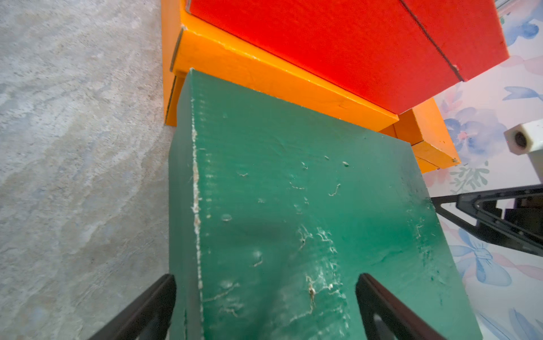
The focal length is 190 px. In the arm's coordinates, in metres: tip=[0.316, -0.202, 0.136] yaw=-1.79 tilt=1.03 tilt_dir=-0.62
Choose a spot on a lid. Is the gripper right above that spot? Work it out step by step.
Lid: at (293, 206)
Going straight down, the gripper lands at: (262, 280)
Offset right in the picture ≈ 0.023 m
Offset up in the picture ≈ 0.040 m
Picture right, in the arm's axes = (cos(yaw), sin(yaw)) = (cos(-1.79), sin(-1.79)) = (-0.217, -0.976)
Picture up, in the arm's axes = (-sin(yaw), cos(yaw)) = (0.976, -0.217)
Move = offset right × picture right + offset up × picture up = 0.023 × (-0.217, -0.976) + 0.040 × (0.976, -0.217) = (0.034, -0.031) m
Target = tip + move = (0.316, -0.202) + (0.034, -0.031) = (0.350, -0.233) m
Length of the move = √(0.034² + (-0.031)²) = 0.046 m
Lined up (within 0.02 m)? 0.046 ≥ 0.02, so no
